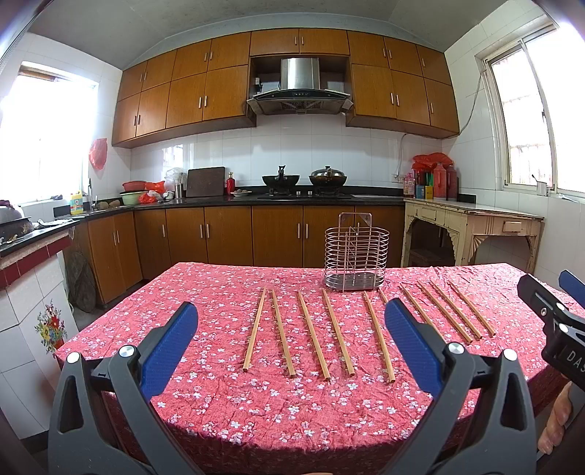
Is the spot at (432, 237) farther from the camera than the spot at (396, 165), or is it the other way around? the spot at (396, 165)
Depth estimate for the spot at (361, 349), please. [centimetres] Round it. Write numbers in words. twenty-nine centimetres
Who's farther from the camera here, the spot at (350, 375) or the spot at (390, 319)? the spot at (350, 375)
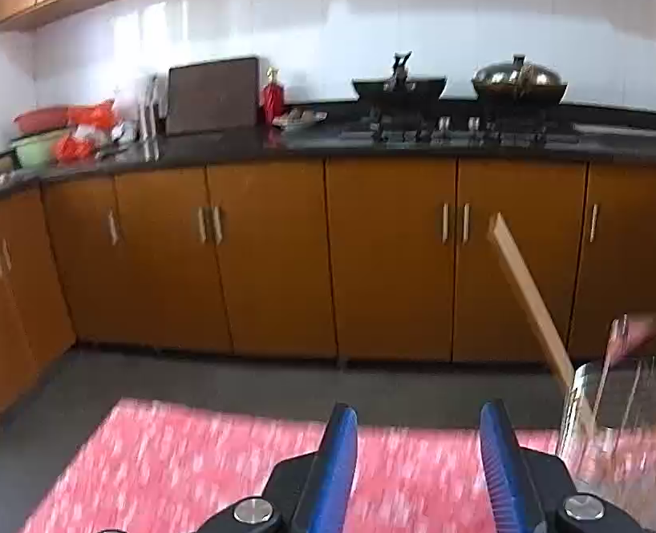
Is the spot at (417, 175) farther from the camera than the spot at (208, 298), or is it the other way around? the spot at (208, 298)
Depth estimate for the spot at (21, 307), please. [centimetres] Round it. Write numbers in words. one hundred fifty-three centimetres
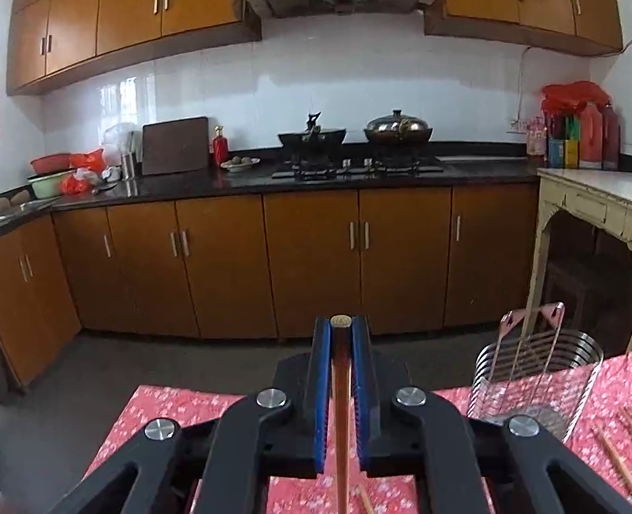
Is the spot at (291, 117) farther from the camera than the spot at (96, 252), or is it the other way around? the spot at (291, 117)
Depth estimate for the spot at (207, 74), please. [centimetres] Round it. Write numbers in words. one hundred seventy centimetres
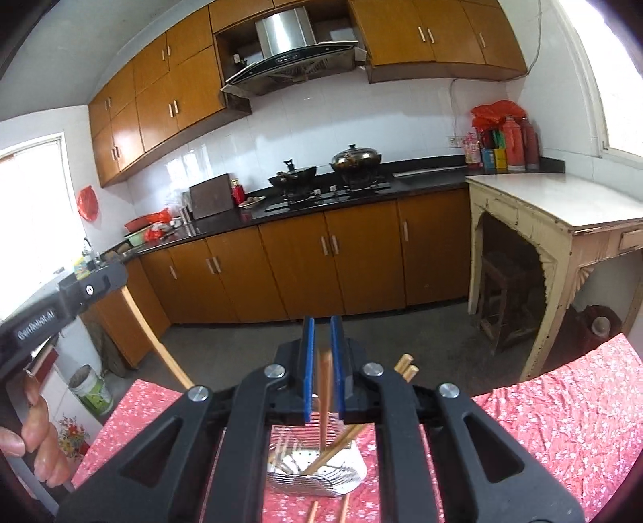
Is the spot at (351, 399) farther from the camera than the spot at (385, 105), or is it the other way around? the spot at (385, 105)
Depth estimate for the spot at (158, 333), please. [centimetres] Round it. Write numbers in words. one hundred sixty-four centimetres
